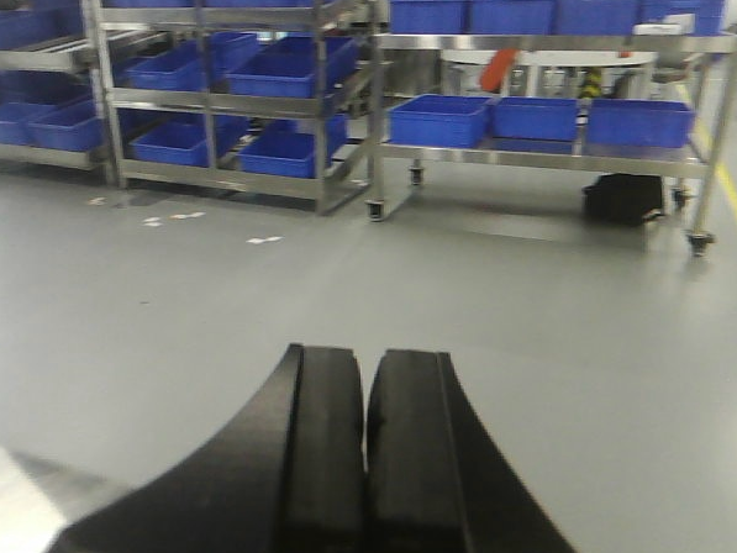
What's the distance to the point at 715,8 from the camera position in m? 2.39
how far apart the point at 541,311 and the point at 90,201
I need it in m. 2.33
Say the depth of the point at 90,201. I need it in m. 3.14
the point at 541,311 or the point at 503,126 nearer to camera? point at 541,311
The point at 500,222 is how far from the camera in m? 2.88
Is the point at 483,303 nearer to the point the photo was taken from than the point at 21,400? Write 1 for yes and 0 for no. 0
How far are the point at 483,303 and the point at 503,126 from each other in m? 1.16
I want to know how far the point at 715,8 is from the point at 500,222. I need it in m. 1.17
